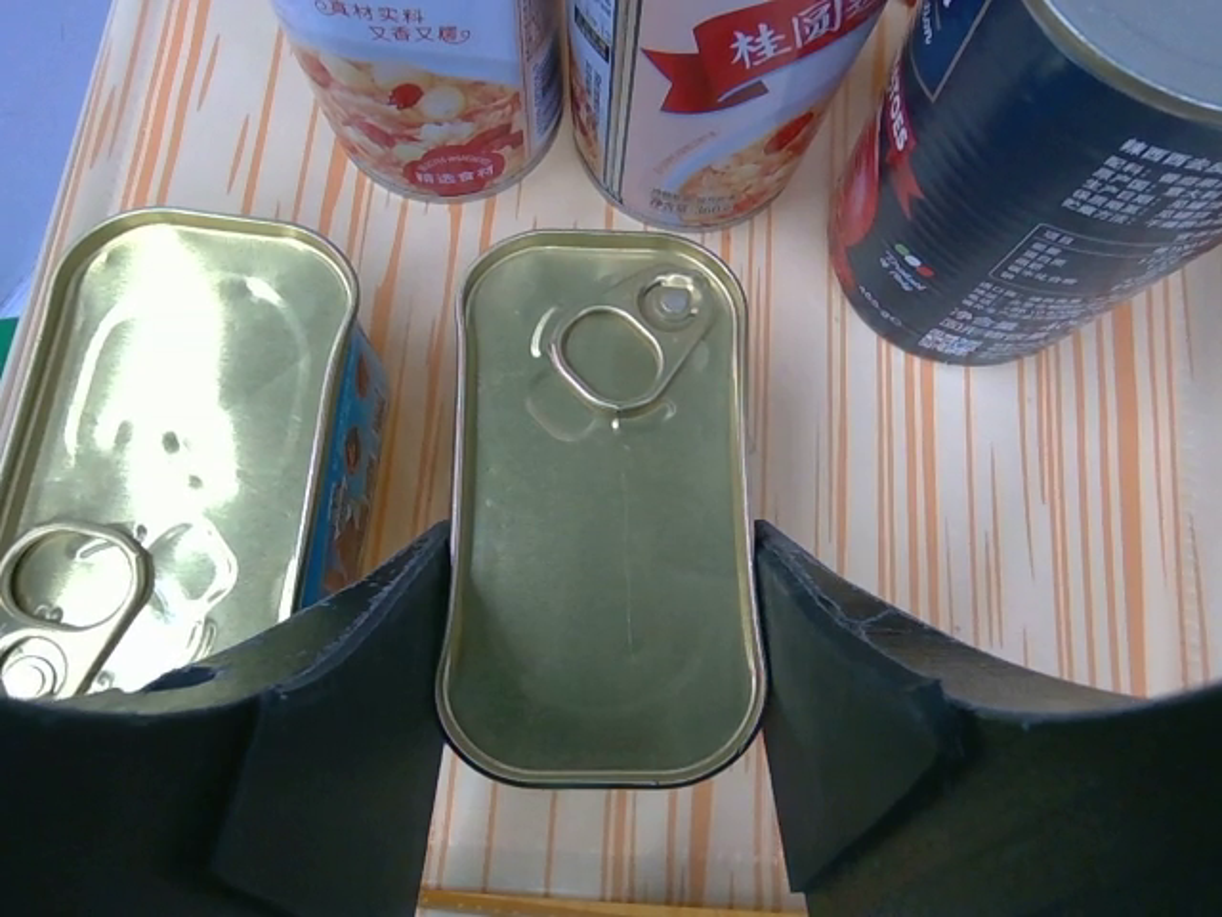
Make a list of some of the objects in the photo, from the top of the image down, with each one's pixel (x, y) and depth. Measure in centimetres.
1. white and red can: [445, 100]; 15.9 cm
2. white and red can: [688, 113]; 15.2 cm
3. dark blue can: [1022, 170]; 11.6 cm

